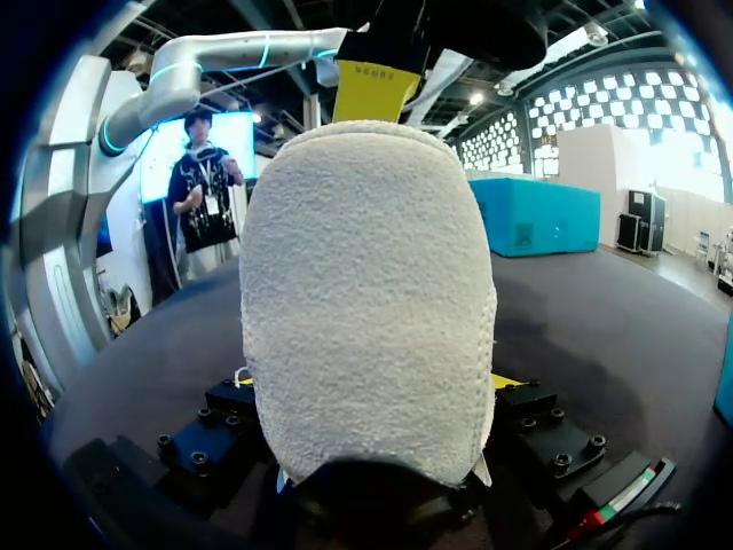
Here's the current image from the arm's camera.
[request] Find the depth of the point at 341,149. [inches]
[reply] Somewhere near 1.9 in.
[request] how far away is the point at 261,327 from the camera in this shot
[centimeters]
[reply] Somewhere near 5.1 cm.
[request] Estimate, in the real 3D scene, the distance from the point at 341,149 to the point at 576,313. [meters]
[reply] The distance is about 0.264 m.
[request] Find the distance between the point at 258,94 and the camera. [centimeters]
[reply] About 316.5 cm from the camera.
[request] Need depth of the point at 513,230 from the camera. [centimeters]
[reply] Somewhere near 36.7 cm.
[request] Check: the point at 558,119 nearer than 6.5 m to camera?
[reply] Yes.
